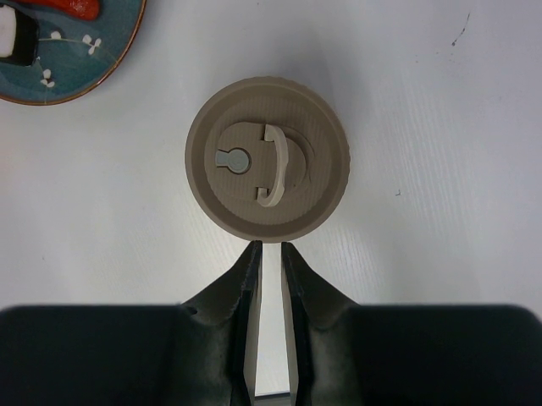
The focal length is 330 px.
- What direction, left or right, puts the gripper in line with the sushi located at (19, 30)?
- Confirmed: left.
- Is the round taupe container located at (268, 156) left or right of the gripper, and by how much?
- 2 millimeters left, more or less.
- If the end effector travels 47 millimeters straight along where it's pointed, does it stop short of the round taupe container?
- yes
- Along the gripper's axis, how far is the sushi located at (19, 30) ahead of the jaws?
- Close to 192 millimeters.
